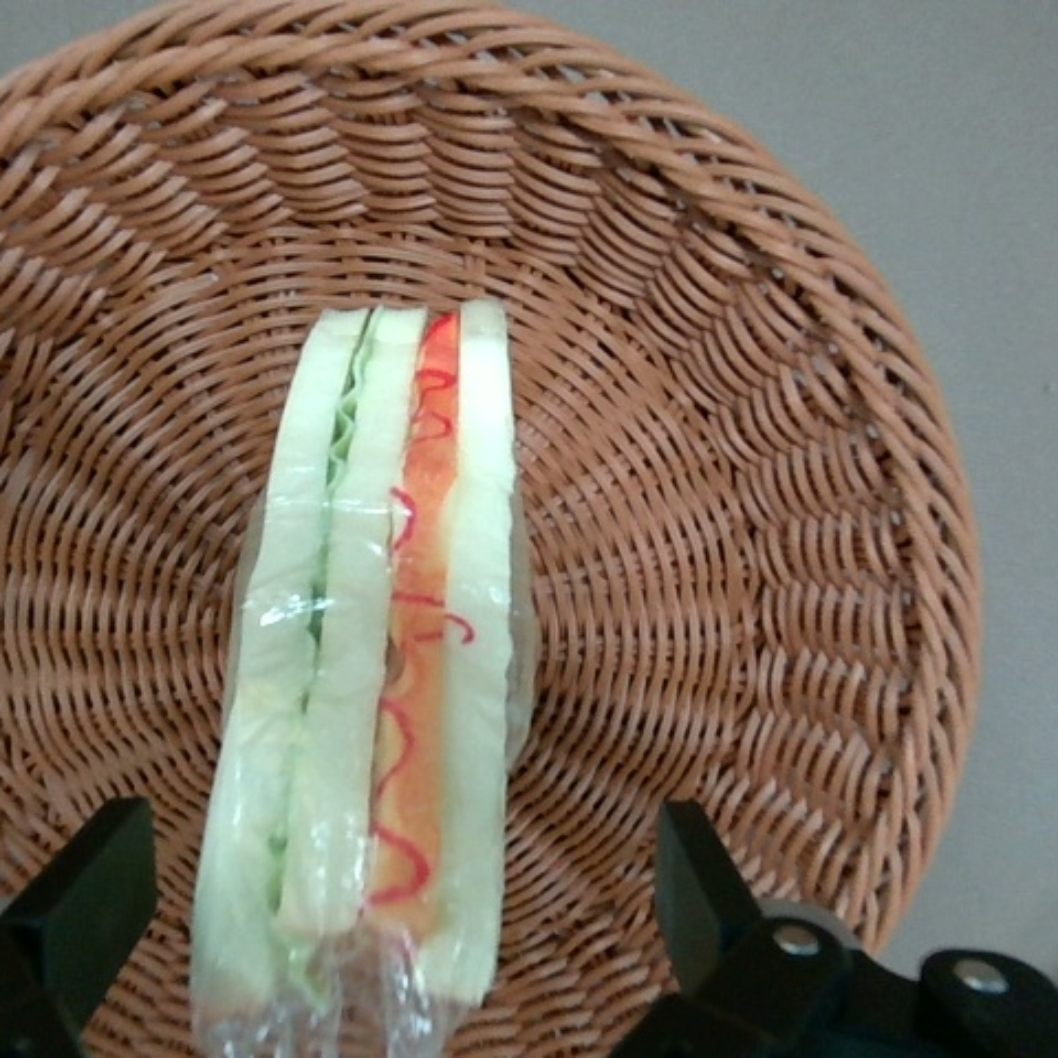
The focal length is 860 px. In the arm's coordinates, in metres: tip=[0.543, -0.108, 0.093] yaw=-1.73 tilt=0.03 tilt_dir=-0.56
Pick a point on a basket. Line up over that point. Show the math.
Basket: at (735, 441)
Where the gripper would land: (412, 814)
Gap right in the picture ≈ 0.083 m
Gap up in the picture ≈ 0.068 m
Picture right, in the arm's axes = (cos(yaw), sin(yaw)) = (cos(-1.73), sin(-1.73)) = (-0.159, -0.987)
Picture up, in the arm's axes = (-sin(yaw), cos(yaw)) = (0.987, -0.159)
Move = gap right × picture right + gap up × picture up = 0.083 × (-0.159, -0.987) + 0.068 × (0.987, -0.159) = (0.054, -0.093) m
Target = tip + move = (0.543, -0.108) + (0.054, -0.093) = (0.597, -0.201) m
Length of the move = √(0.054² + (-0.093)²) = 0.108 m
Lined up to begin with (within 0.02 m)? 0.108 ≥ 0.02, so no
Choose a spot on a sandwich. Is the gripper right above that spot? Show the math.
Sandwich: at (364, 752)
Where the gripper would land: (412, 814)
Gap right in the picture ≈ -0.005 m
Gap up in the picture ≈ 0.021 m
Picture right, in the arm's axes = (cos(yaw), sin(yaw)) = (cos(-1.73), sin(-1.73)) = (-0.159, -0.987)
Picture up, in the arm's axes = (-sin(yaw), cos(yaw)) = (0.987, -0.159)
Move = gap right × picture right + gap up × picture up = -0.005 × (-0.159, -0.987) + 0.021 × (0.987, -0.159) = (0.022, 0.002) m
Target = tip + move = (0.543, -0.108) + (0.022, 0.002) = (0.565, -0.106) m
Length of the move = √(0.022² + 0.002²) = 0.022 m
Lined up (within 0.02 m)? 0.022 ≥ 0.02, so no
